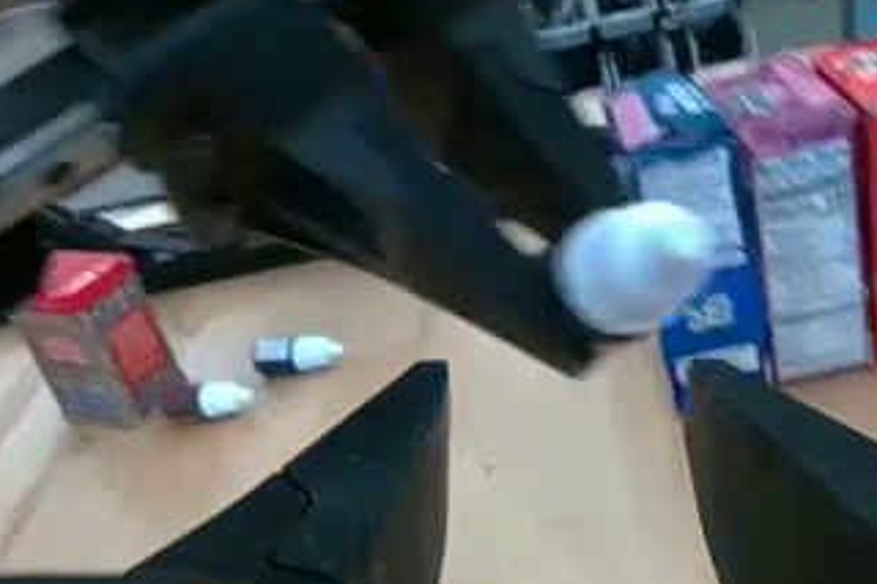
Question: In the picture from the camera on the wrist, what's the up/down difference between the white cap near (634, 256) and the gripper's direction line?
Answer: In the end effector frame, the vertical misalignment between the approach axis and the white cap near (634, 256) is 12 millimetres up.

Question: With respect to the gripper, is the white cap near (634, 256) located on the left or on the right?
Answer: To bring the tool in line with the white cap near (634, 256), nudge it right.

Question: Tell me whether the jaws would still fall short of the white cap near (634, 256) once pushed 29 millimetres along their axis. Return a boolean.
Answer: false

